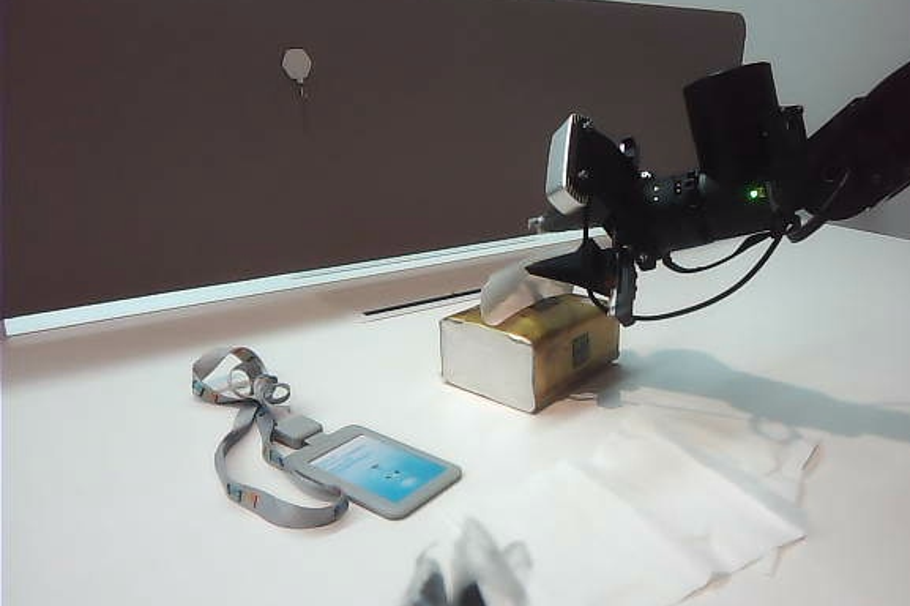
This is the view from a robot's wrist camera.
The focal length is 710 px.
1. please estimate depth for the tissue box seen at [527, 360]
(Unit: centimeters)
I'd estimate 54.8 centimeters.
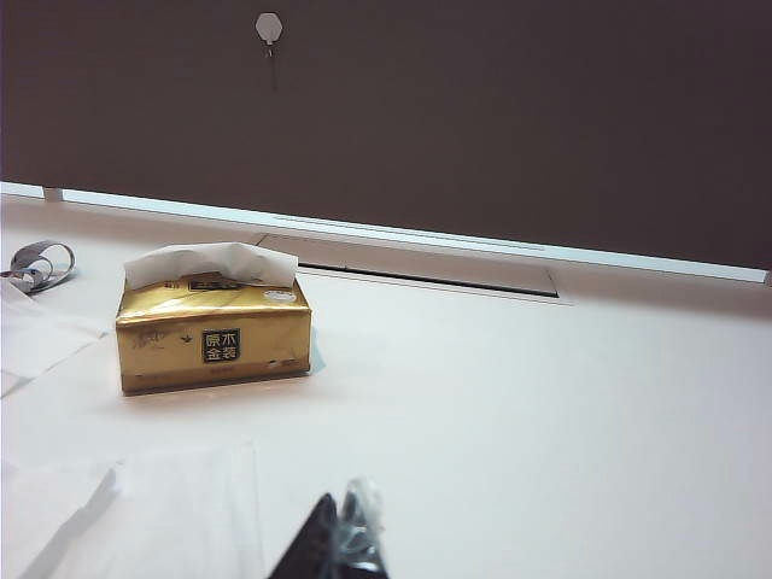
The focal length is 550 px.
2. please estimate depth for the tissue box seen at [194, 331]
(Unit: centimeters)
I'd estimate 39.0 centimeters.
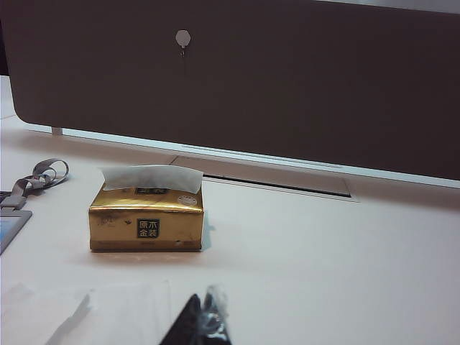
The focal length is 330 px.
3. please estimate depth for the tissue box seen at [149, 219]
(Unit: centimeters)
I'd estimate 39.6 centimeters.
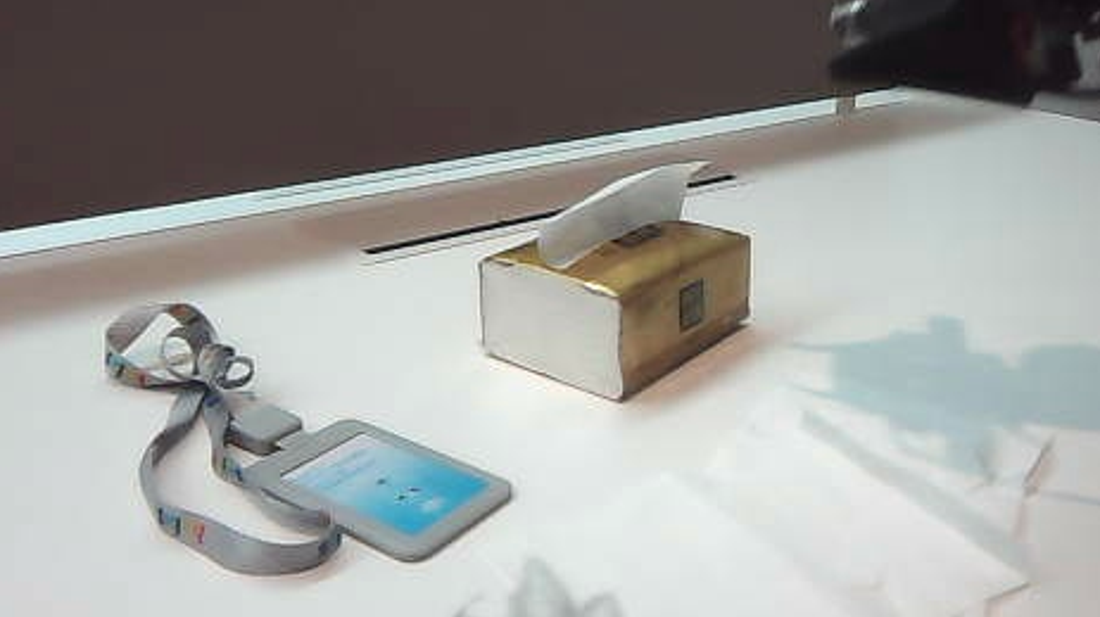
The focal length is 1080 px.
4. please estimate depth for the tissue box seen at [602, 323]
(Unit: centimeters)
I'd estimate 55.3 centimeters.
